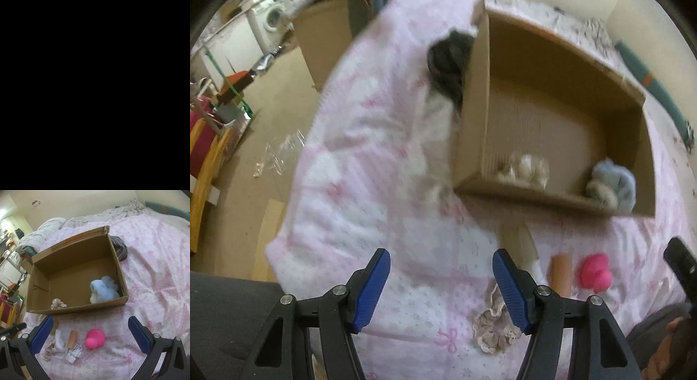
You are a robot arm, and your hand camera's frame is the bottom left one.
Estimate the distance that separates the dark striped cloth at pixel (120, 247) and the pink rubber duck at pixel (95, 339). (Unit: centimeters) 29.7
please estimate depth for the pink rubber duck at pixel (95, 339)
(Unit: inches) 6.5
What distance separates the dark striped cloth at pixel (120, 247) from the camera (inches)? 11.8
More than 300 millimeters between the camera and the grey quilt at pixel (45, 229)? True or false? true
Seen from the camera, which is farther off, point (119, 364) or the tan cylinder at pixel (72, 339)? tan cylinder at pixel (72, 339)
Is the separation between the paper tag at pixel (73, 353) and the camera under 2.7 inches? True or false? false
